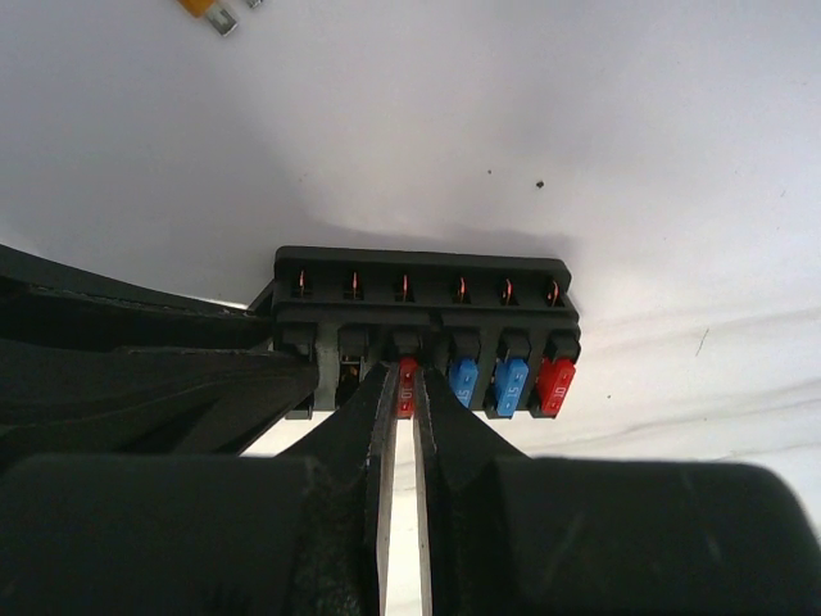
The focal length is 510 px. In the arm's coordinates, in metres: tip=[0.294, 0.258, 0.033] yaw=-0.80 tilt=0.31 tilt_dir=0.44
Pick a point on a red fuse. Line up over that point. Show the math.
Red fuse: pixel (408, 372)
Going straight down, the gripper lands at: (395, 372)
Error right in the image ≈ 0.004 m
Error up in the image ≈ 0.002 m
Image right, in the arm's axes = (cos(yaw), sin(yaw)) = (cos(-0.80), sin(-0.80)) = (0.697, -0.717)
Image up, in the arm's axes = (-sin(yaw), cos(yaw)) = (0.717, 0.697)
Move = error right × image right + error up × image up = 0.004 × (0.697, -0.717) + 0.002 × (0.717, 0.697) = (0.004, -0.001) m
New position = tip + move = (0.294, 0.258) + (0.004, -0.001) = (0.298, 0.257) m
Length of the move = √(0.004² + (-0.001)²) = 0.004 m
Lined up already (within 0.02 m)? 0.004 < 0.02, so yes
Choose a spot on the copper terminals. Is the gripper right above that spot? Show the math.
Copper terminals: pixel (406, 286)
Going straight down, the gripper lands at: (395, 372)
Error right in the image ≈ 0.005 m
Error up in the image ≈ 0.019 m
Image right, in the arm's axes = (cos(yaw), sin(yaw)) = (cos(-0.80), sin(-0.80)) = (0.697, -0.717)
Image up, in the arm's axes = (-sin(yaw), cos(yaw)) = (0.717, 0.697)
Move = error right × image right + error up × image up = 0.005 × (0.697, -0.717) + 0.019 × (0.717, 0.697) = (0.017, 0.010) m
New position = tip + move = (0.294, 0.258) + (0.017, 0.010) = (0.311, 0.268) m
Length of the move = √(0.017² + 0.010²) = 0.01972 m
Lined up (within 0.02 m)? 0.01972 < 0.02, so yes
